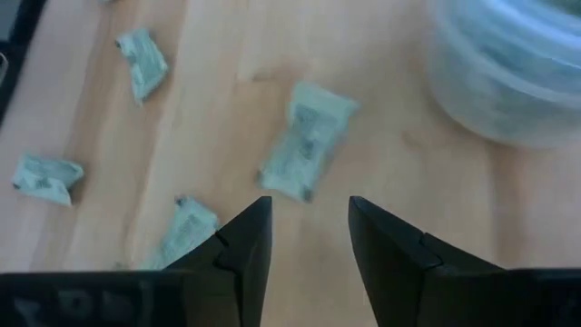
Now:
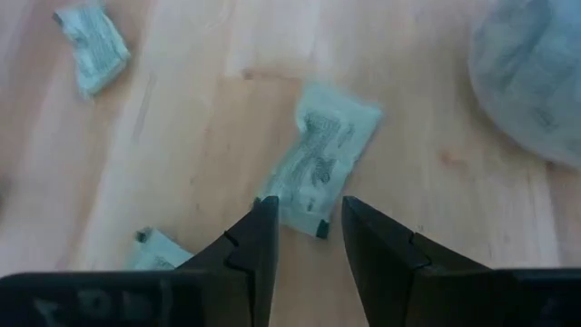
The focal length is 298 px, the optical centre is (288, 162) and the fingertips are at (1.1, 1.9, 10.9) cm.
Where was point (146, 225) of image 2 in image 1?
[183, 194]
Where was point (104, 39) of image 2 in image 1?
[150, 57]
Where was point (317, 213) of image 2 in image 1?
[302, 182]
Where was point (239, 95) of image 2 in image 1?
[248, 95]
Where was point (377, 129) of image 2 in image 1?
[352, 117]
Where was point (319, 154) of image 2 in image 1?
[306, 138]
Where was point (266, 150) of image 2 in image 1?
[267, 136]
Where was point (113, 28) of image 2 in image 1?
[155, 48]
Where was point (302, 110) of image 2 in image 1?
[294, 105]
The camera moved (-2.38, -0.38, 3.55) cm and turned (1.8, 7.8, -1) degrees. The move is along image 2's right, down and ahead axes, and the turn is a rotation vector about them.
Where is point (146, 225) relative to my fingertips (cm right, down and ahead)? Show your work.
In image 1: (183, 194)
Lens distortion: small
Without the rotation = (183, 194) rotated by (-1.8, -7.8, 1) degrees = (134, 203)
Shift in y = 203 − 225 = -22 px
Pixels from centre = 203 − 162 = 41 px
Depth = (focal length × move down − pixels from centre × move ahead) ÷ shift = (298 × (-0.38) − 41 × 3.55) ÷ (-22) = (-113.24 − 145.55) ÷ (-22) = -258.79 ÷ (-22) = 11.8 cm
Right of the camera = (x − centre x) × depth ÷ focal length = (146 − 288) × 11.8 ÷ 298 = -5.6 cm
Down from the camera = (y − centre y) × depth ÷ focal length = (225 − 162) × 11.8 ÷ 298 = 2.5 cm
Offset = (right, down, depth) − fingertips = (-5.6, 2.5, 11.8) − (1.1, 1.9, 10.9) = (-6.7, 0.6, 0.9) cm
Between the fingers? no
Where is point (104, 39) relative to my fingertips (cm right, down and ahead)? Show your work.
In image 1: (150, 57)
Lens distortion: small
Without the rotation = (150, 57) rotated by (-1.8, -7.8, 1) degrees = (101, 57)
Shift in y = 57 − 39 = 18 px
Pixels from centre = 57 − 162 = -105 px
Depth = (focal length × move down − pixels from centre × move ahead) ÷ shift = (298 × (-0.38) − (-105) × 3.55) ÷ 18 = (-113.24 − (-372.75)) ÷ 18 = 259.51 ÷ 18 = 14.4 cm
Right of the camera = (x − centre x) × depth ÷ focal length = (104 − 288) × 14.4 ÷ 298 = -8.9 cm
Down from the camera = (y − centre y) × depth ÷ focal length = (39 − 162) × 14.4 ÷ 298 = -5.9 cm
Offset = (right, down, depth) − fingertips = (-8.9, -5.9, 14.4) − (1.1, 1.9, 10.9) = (-10.0, -7.8, 3.5) cm
Between the fingers? no
